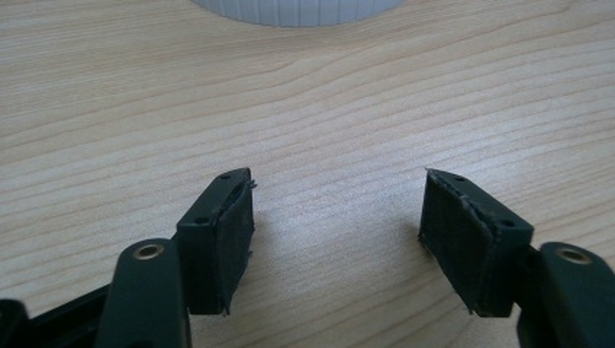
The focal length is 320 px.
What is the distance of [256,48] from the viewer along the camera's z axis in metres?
0.155

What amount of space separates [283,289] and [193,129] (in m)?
0.074

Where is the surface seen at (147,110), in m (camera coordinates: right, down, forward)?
(-0.069, -0.027, 0.134)

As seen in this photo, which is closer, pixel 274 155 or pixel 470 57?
pixel 274 155

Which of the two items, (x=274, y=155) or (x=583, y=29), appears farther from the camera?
(x=583, y=29)

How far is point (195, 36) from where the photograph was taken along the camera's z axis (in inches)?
6.29

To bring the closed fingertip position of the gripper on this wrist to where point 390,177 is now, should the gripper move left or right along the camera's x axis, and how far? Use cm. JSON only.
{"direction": "right", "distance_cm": 2.2}

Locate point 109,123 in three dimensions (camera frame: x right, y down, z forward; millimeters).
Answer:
(-83, -21, 131)

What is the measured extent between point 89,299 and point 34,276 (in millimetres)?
57

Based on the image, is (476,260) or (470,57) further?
(470,57)

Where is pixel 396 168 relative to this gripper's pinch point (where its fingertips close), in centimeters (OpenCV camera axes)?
(2.4, -1.0, 0.7)

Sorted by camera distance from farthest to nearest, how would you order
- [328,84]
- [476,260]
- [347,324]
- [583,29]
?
1. [583,29]
2. [328,84]
3. [347,324]
4. [476,260]

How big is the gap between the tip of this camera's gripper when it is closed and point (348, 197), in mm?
5

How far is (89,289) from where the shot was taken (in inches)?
3.86

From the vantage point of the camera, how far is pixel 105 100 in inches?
5.42

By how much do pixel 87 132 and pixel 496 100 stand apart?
17.5 cm

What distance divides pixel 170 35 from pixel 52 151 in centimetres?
7.8

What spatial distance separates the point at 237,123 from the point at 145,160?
38 mm

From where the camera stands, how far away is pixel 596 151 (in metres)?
0.124

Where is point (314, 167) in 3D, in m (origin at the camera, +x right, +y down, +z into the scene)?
(0.002, -0.003, 0.121)

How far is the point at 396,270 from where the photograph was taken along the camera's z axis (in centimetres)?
10.1

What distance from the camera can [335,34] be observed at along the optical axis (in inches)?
6.34

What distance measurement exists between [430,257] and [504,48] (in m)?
0.119

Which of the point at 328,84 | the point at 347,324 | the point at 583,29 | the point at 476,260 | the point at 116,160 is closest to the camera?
the point at 476,260

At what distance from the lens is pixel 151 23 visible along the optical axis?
165 mm

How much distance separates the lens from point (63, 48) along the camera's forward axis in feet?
0.509

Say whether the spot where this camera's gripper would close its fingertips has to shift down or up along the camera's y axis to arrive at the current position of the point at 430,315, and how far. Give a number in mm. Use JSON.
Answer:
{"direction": "down", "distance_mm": 35}
